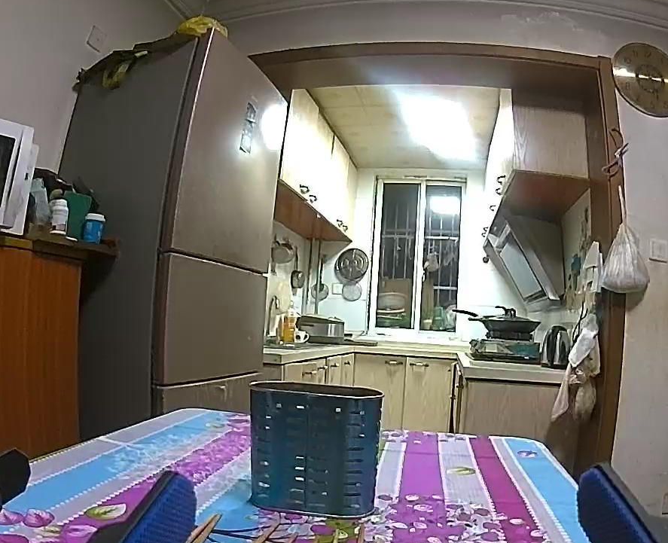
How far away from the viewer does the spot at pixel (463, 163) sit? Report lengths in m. around 3.698 m
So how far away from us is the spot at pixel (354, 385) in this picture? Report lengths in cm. around 337.5 cm
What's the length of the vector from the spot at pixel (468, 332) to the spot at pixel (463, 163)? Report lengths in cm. around 141.8 cm
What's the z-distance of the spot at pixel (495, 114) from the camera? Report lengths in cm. around 272.2 cm
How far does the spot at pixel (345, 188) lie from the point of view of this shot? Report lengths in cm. around 365.2 cm
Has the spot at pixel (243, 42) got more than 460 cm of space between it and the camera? no
